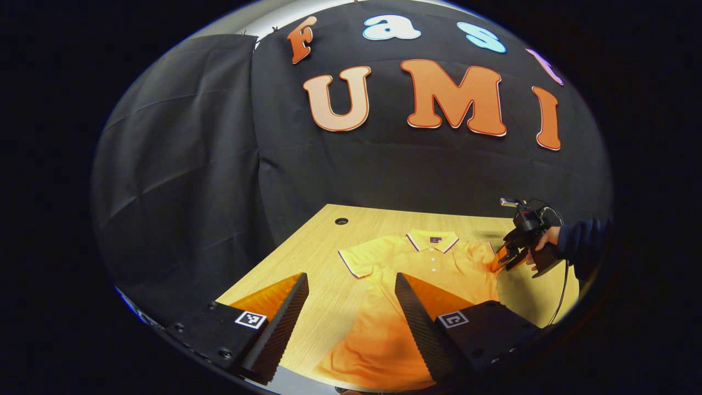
Judging by depth only, is the light wood-grain table at pixel column 323, row 241 nearer to the viewer than the square black-and-white coded marker at pixel column 250, row 320? Yes or no?
no
Which has the larger depth value, point column 479, row 272 or point column 406, row 304?
point column 479, row 272
Give me the direct distance from the square black-and-white coded marker at pixel column 250, row 320 to the light wood-grain table at pixel column 323, row 241.
approximately 550 mm
Relative to point column 476, row 248, how far back does point column 239, row 157 sit?
approximately 293 mm
Which one is farther, camera-wise: point column 349, row 105 or point column 365, row 186?
point column 365, row 186
